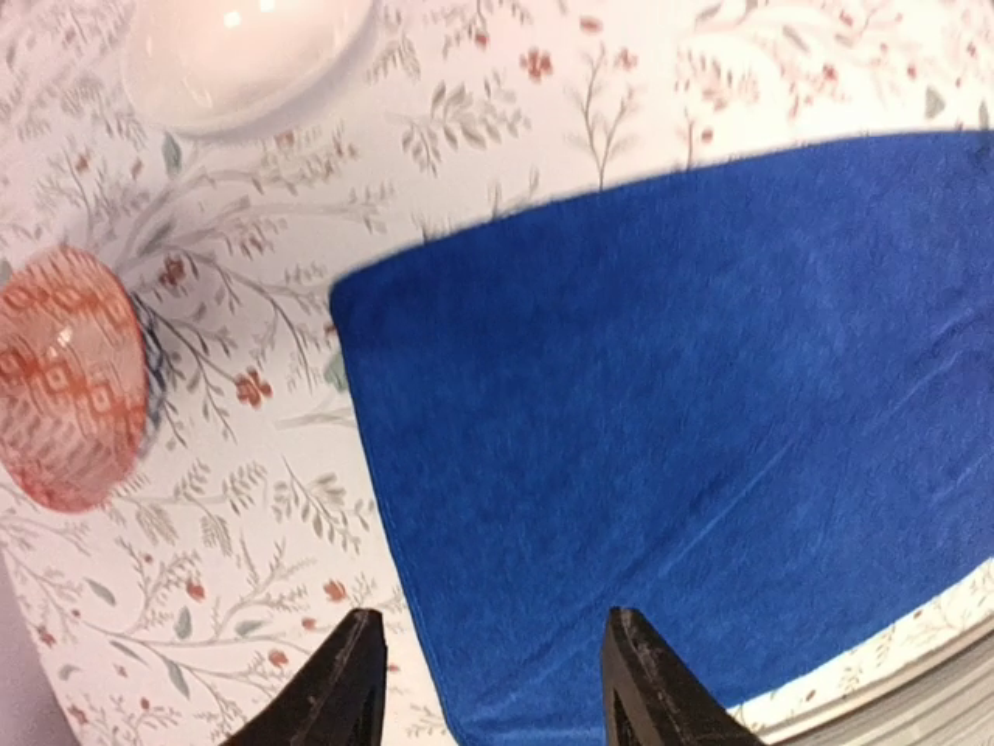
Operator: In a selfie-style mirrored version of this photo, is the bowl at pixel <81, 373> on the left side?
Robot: no
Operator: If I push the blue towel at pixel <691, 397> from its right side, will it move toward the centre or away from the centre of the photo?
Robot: toward the centre
